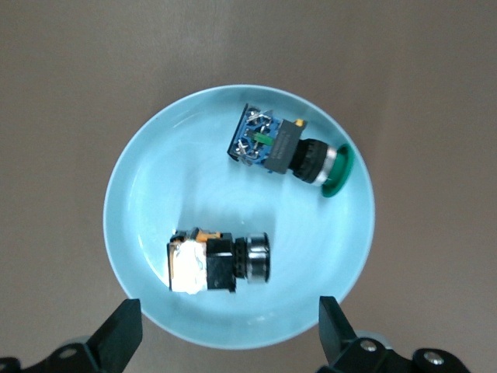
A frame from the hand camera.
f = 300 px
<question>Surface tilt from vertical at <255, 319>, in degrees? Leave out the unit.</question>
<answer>60</answer>
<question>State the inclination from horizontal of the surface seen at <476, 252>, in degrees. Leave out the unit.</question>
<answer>0</answer>
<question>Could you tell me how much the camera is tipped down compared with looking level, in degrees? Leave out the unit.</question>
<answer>80</answer>
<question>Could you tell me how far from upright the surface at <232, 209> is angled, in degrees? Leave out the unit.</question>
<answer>90</answer>
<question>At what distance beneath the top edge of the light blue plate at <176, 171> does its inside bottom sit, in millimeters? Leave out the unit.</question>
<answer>19</answer>
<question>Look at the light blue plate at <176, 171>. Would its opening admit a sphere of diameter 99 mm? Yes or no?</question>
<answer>Yes.</answer>
